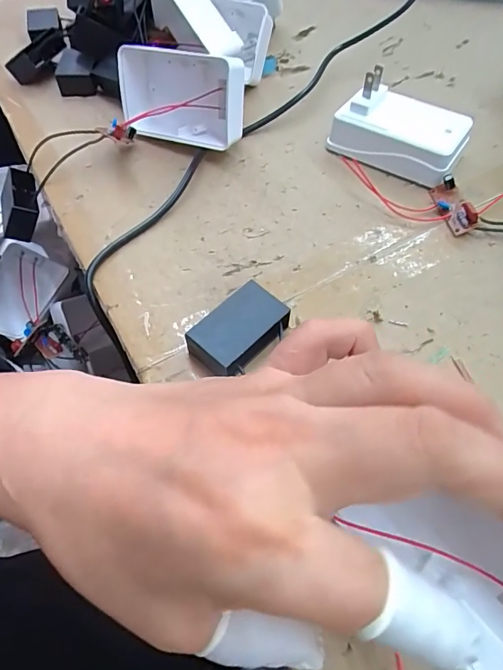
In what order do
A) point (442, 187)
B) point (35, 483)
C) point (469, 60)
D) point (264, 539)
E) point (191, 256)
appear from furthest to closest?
1. point (469, 60)
2. point (442, 187)
3. point (191, 256)
4. point (35, 483)
5. point (264, 539)

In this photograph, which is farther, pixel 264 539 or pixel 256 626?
pixel 256 626

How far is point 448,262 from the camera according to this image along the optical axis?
10.27 inches

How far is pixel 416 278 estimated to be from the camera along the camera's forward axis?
251 mm

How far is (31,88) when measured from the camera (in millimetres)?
378

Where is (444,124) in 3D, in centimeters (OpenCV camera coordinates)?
(13.1, -14.3, 29.3)

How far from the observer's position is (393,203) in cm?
28.7

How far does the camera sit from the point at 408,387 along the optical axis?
0.114m

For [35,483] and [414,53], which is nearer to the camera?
[35,483]

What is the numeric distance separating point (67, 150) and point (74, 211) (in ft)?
0.174

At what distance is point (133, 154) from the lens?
1.069 feet

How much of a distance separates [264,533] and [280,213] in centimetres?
22.8

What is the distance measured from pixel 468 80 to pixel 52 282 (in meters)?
0.422

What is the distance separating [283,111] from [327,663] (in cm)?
34.8

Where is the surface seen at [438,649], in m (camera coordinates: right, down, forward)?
(0.044, 0.074, 0.102)

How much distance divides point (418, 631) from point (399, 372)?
0.061m

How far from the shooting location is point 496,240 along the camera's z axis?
0.886ft

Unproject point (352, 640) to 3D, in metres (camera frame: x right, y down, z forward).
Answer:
(0.037, 0.113, 0.159)

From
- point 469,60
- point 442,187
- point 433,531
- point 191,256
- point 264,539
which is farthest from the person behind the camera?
point 469,60

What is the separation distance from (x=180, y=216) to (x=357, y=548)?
0.756ft

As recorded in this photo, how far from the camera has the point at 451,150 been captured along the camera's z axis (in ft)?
0.940

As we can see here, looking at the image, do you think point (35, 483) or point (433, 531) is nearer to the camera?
point (35, 483)

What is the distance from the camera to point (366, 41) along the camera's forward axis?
1.276ft
